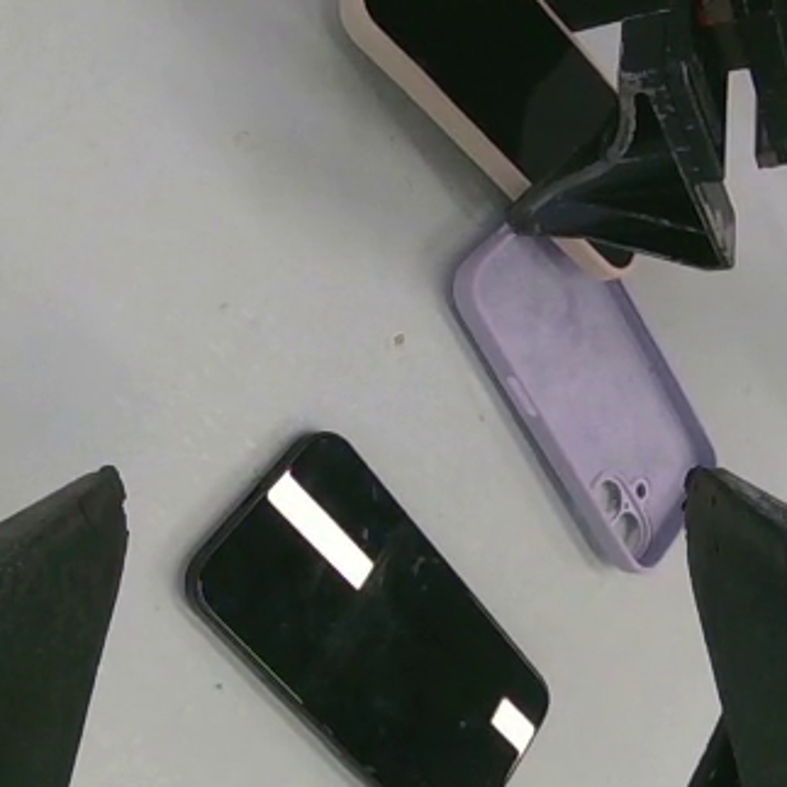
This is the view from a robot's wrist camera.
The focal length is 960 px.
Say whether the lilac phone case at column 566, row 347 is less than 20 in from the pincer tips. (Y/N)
Y
